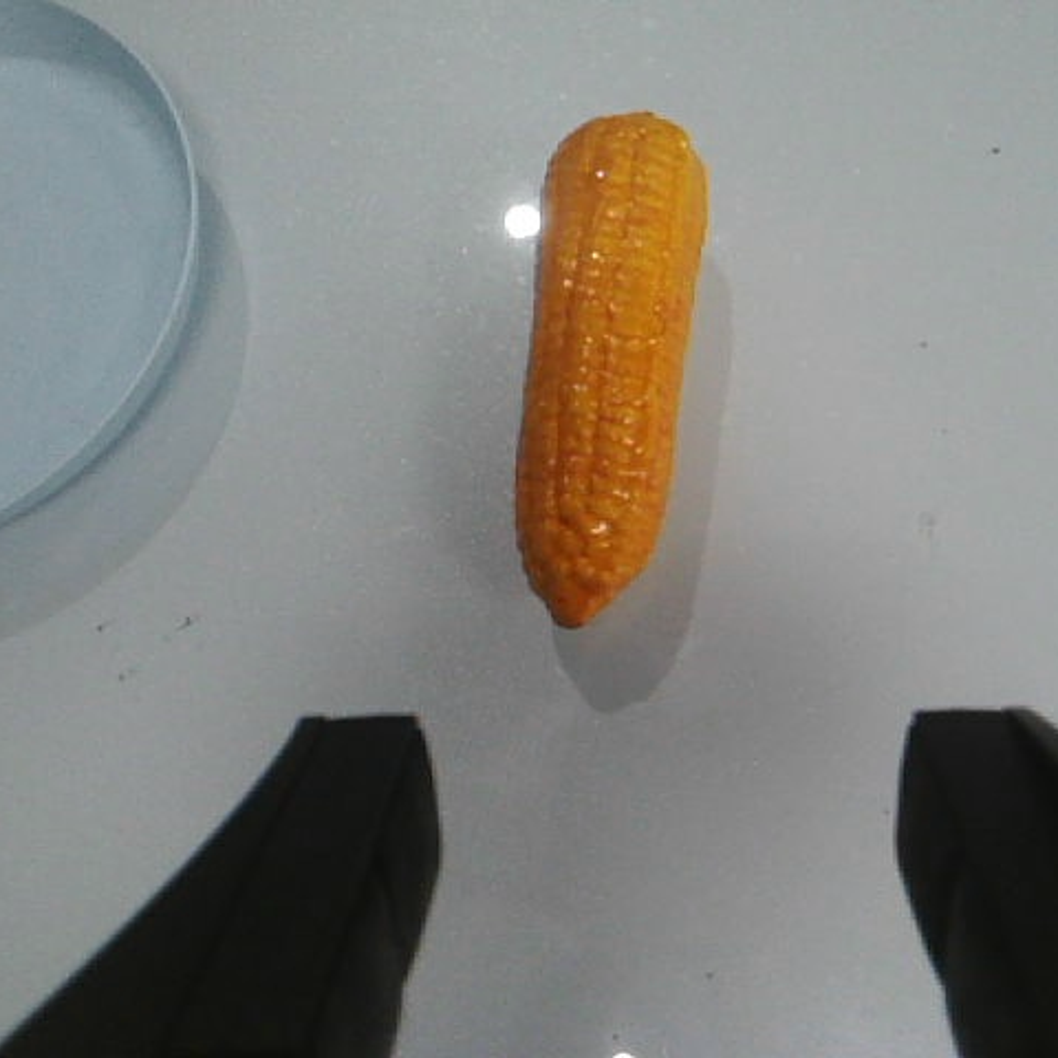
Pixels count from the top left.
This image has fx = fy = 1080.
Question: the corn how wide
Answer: ~1.5 inches.

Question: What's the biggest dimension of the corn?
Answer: ~5.2 inches.

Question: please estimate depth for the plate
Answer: ~13.3 inches.

